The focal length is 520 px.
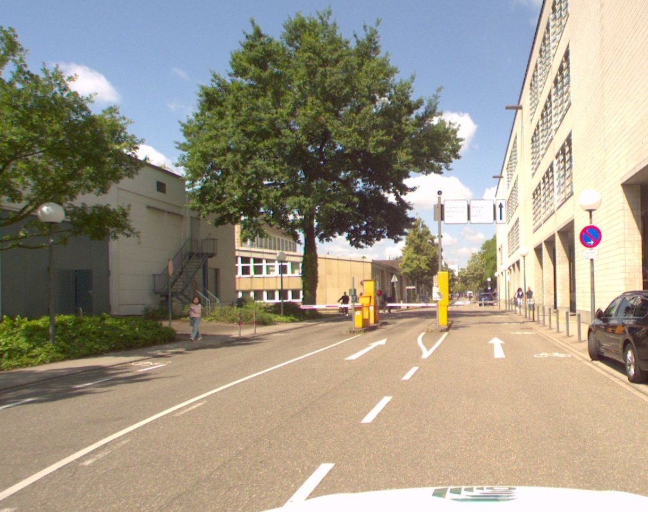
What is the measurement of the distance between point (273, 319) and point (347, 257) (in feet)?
73.0

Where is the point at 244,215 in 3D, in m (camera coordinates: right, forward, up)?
(-4.32, 34.46, 2.44)

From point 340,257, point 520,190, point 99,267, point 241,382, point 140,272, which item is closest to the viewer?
point 241,382

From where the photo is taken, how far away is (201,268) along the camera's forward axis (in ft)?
115

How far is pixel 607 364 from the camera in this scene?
904 centimetres

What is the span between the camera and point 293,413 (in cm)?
678

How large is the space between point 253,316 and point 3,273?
9.37 metres

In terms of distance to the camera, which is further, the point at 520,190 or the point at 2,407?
the point at 520,190

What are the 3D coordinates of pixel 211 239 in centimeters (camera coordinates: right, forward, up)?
(-683, 3776, 99)

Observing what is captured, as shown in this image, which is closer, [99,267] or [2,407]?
[2,407]

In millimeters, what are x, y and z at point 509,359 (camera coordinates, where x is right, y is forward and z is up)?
(4110, 10751, -2260)

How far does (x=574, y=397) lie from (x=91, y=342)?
13.8 m

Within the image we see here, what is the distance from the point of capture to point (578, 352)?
11194 millimetres

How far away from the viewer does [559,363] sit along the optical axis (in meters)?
9.78

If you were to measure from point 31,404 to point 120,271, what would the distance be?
20829 mm

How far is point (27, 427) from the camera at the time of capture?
746 centimetres

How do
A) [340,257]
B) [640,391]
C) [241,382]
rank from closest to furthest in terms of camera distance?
[640,391] < [241,382] < [340,257]

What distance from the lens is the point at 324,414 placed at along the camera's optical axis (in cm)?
659

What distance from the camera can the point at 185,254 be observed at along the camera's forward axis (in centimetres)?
3482

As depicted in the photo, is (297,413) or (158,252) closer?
(297,413)

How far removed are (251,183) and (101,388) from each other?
19712 millimetres

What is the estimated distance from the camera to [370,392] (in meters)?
7.80

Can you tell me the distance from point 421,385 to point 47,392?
256 inches
